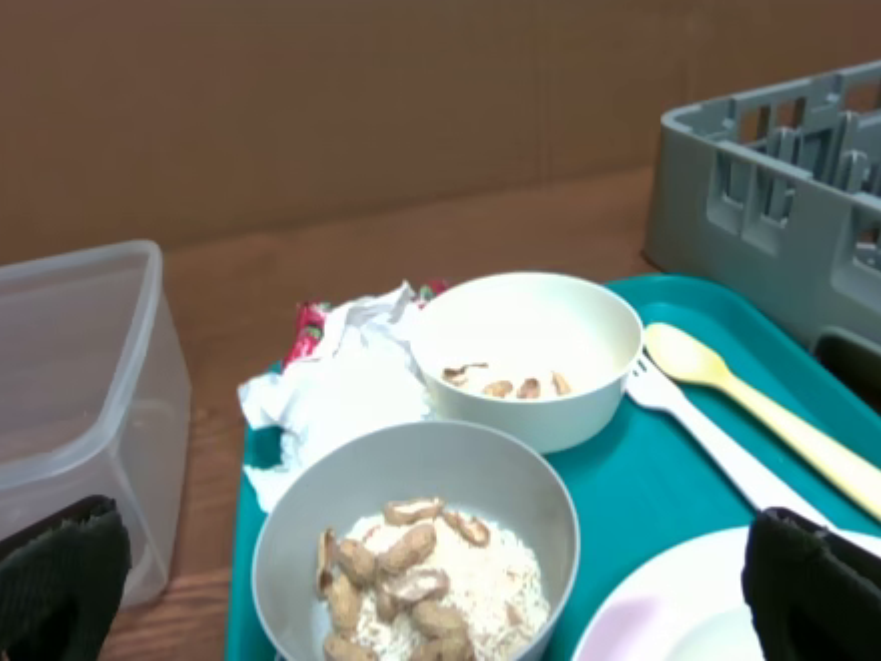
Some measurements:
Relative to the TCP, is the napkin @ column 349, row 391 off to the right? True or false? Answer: false
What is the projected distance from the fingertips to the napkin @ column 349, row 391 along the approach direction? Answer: 0.198 metres
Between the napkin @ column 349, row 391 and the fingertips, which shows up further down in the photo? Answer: the fingertips
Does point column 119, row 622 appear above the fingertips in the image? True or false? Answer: false
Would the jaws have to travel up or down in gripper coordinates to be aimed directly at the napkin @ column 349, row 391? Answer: down
